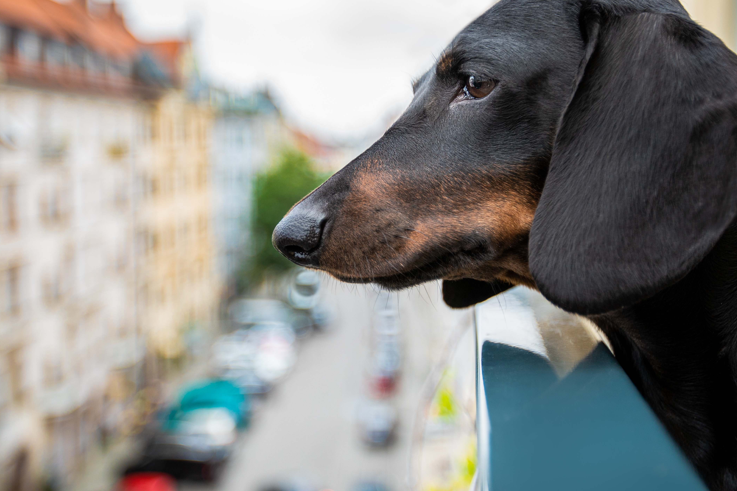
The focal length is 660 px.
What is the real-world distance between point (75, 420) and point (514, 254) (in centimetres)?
2275

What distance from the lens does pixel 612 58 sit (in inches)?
43.8

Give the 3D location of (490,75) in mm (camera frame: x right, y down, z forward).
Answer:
(249, -349, 1335)

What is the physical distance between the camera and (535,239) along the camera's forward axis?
3.52 ft

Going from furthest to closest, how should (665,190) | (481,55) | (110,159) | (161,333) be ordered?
(161,333) → (110,159) → (481,55) → (665,190)

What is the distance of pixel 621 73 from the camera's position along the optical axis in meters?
1.08

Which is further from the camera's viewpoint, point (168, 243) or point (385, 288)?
point (168, 243)

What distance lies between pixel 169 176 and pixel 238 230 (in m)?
12.6

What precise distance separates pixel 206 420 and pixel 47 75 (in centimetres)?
1290

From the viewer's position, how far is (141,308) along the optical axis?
26.3 meters

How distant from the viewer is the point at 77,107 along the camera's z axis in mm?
20957

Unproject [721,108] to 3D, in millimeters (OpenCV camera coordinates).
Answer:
(521, -203, 976)

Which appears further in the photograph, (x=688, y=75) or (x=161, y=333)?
(x=161, y=333)

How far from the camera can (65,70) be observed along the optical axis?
20.8m

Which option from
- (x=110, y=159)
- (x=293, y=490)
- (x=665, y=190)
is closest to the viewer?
(x=665, y=190)

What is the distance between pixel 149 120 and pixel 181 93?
158 inches

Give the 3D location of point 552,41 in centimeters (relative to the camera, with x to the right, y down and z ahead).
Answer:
(36, -40, 129)

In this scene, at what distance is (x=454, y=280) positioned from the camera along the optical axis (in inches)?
65.1

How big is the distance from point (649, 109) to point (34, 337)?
66.8 ft

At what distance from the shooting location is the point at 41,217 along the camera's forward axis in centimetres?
1894

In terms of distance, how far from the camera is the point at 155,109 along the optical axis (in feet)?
88.0

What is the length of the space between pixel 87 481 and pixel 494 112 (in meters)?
23.2

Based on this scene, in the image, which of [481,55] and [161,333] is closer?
[481,55]
